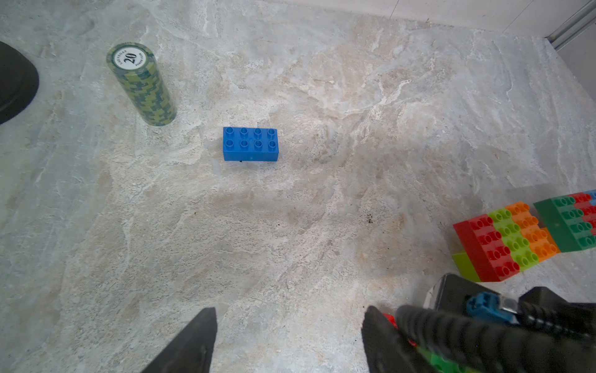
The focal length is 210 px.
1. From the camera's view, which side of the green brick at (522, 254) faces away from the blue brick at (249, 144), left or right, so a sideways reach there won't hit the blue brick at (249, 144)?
right
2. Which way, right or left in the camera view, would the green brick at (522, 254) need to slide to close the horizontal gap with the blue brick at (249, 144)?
left
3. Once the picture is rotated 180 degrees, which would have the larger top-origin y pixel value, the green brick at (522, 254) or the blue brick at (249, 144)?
the blue brick
